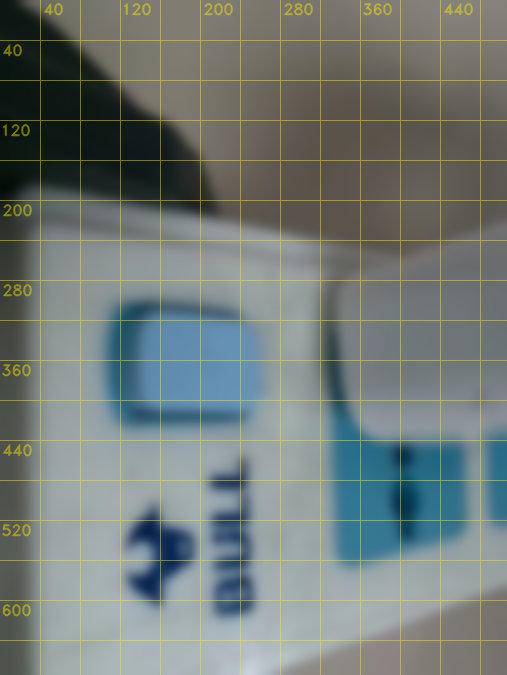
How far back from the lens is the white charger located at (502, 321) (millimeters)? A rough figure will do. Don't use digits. seventy-six millimetres
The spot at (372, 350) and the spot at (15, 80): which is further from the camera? the spot at (372, 350)
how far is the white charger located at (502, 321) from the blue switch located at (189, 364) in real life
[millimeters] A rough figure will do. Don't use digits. thirty-three millimetres
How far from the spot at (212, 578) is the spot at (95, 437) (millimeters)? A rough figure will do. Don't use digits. twenty-two millimetres
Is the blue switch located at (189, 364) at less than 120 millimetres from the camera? yep
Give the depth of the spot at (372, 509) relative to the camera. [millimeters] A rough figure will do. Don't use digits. ninety-eight millimetres
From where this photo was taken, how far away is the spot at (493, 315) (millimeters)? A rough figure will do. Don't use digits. seventy-six millimetres
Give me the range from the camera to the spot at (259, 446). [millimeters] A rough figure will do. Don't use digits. eighty-five millimetres
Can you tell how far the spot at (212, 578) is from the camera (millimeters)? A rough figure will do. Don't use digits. seventy-nine millimetres
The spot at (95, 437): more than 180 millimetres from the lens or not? nope
